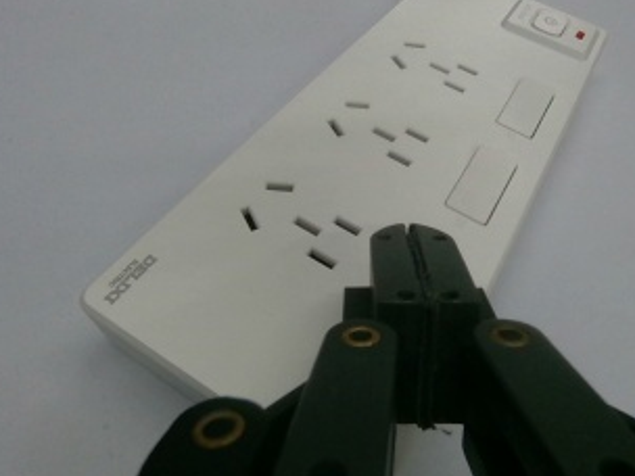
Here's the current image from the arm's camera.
Which sits closer to the camera, the surface at (364, 134) or the surface at (422, 251), in this frame? The surface at (422, 251).
Please determine how far apart the surface at (72, 239) and the surface at (590, 17) are. (Unit: cm) Roughly 27.9 cm.
Please verify whether the lens is less than 5.6 cm from the surface at (209, 278). No.
Distance of the surface at (590, 17) from the lens? (Unit: cm) Roughly 24.2 cm.
What depth would a depth sensor at the camera report for the surface at (28, 328)? (Unit: cm) Roughly 13.6 cm.
From this vantage point, how far off is the surface at (72, 239)? (Unit: cm) Roughly 15.3 cm.
